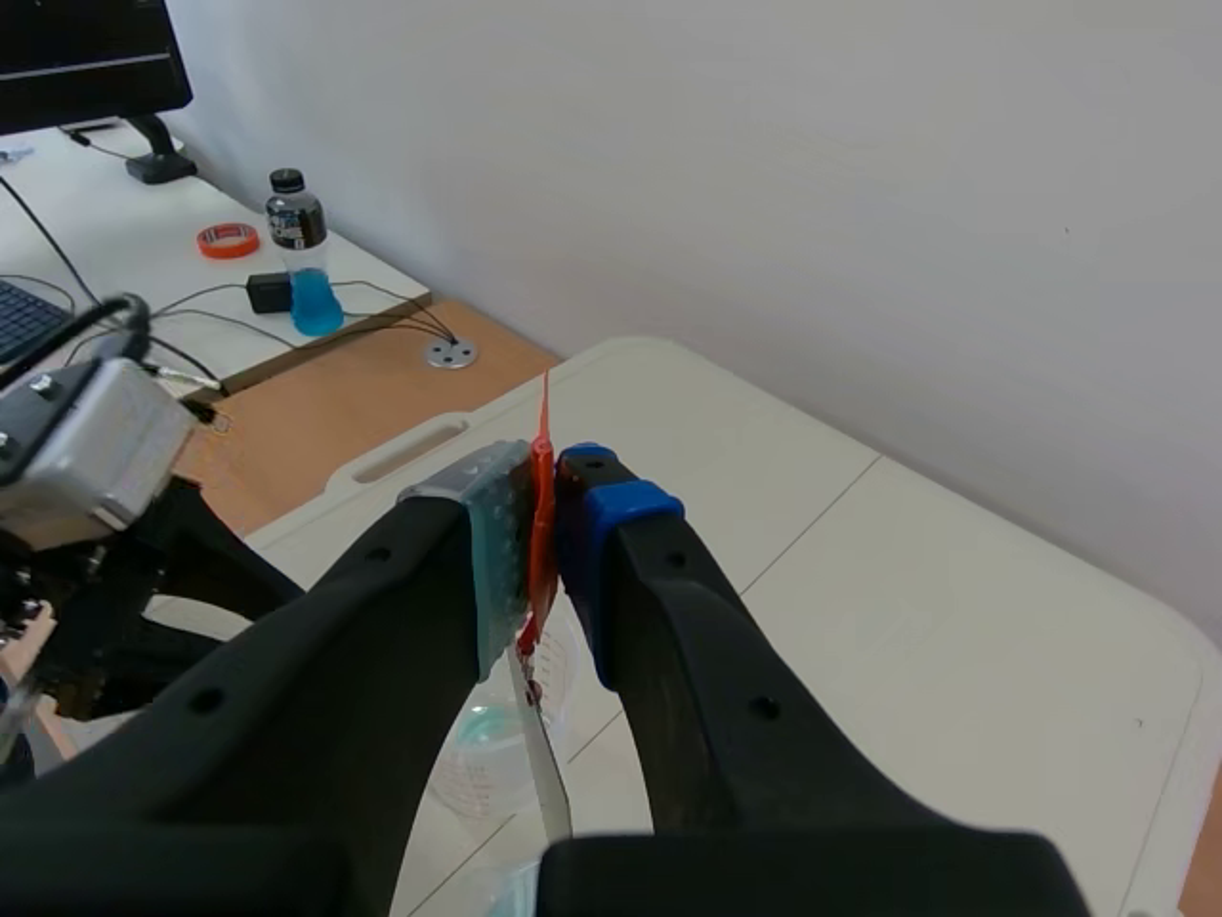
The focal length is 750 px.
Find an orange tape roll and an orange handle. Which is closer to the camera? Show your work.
Orange tape roll: pixel (228, 239), depth ≈ 124.9 cm
Orange handle: pixel (543, 503), depth ≈ 12.4 cm
Compare the depths: 12.4 < 124.9
Closer: orange handle
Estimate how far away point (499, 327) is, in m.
1.140
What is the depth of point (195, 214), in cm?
132.9
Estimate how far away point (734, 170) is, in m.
0.735
